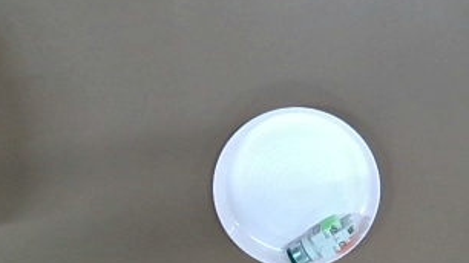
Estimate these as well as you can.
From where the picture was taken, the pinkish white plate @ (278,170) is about 66 cm away.
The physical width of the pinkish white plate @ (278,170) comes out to 18 cm.
